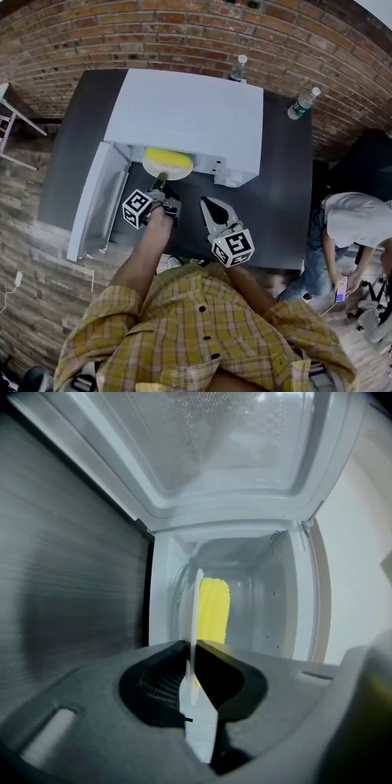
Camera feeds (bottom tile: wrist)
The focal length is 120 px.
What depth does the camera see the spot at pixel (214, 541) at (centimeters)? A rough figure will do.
22 cm
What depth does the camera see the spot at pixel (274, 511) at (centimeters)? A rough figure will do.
11 cm
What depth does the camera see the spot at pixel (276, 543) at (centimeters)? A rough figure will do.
16 cm
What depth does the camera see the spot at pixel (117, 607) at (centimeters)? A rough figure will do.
13 cm
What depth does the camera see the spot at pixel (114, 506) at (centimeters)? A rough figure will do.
11 cm
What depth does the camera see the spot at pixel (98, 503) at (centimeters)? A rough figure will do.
9 cm
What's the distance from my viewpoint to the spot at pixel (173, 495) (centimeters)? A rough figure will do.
11 cm
